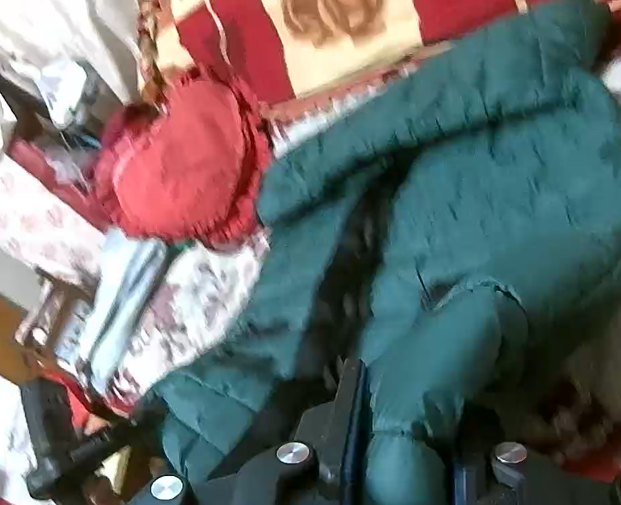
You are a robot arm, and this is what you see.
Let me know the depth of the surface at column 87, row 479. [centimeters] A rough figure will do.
32 centimeters.
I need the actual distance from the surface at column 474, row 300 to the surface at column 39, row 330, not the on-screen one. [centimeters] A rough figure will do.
186 centimeters.
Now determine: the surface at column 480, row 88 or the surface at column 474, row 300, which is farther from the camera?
The surface at column 480, row 88.
